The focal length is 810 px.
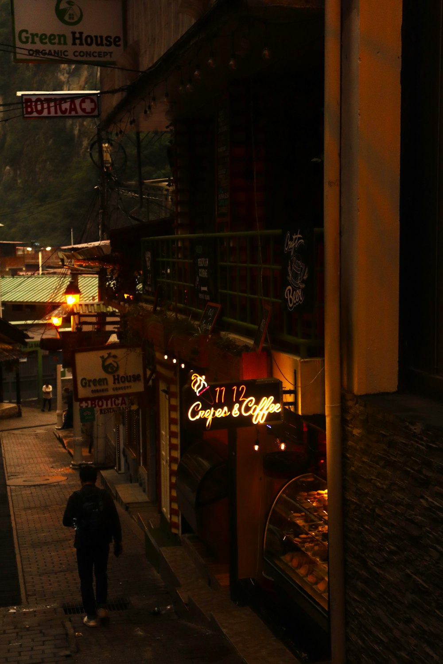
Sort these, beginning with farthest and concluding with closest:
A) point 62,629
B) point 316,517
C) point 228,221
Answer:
point 228,221, point 62,629, point 316,517

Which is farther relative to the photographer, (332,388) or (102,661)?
(102,661)

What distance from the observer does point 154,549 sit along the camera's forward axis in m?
13.2

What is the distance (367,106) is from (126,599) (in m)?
8.05

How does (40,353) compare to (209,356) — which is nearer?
(209,356)

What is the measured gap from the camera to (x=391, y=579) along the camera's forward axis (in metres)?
5.73

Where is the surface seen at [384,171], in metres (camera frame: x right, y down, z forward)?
(1.22, -1.21, 6.08)

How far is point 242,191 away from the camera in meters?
11.2

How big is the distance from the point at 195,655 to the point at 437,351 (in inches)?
175

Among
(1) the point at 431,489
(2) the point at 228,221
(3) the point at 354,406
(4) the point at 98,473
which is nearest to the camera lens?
(1) the point at 431,489

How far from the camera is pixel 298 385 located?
6.89 meters

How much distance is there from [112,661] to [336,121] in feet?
19.1

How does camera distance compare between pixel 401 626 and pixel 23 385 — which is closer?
pixel 401 626

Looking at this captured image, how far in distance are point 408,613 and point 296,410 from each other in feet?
6.66

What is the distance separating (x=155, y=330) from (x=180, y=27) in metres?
4.32

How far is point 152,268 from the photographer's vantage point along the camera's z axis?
13.4 metres

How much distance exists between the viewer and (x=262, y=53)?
356 inches

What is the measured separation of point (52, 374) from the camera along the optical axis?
41469 mm

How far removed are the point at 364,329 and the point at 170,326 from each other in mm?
5231

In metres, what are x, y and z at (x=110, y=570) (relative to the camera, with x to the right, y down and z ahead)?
(-1.79, 3.87, 13.09)

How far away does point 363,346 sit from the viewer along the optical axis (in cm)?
611

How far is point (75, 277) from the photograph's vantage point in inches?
876

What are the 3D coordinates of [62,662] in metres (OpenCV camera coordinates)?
(-1.64, 3.42, 8.34)
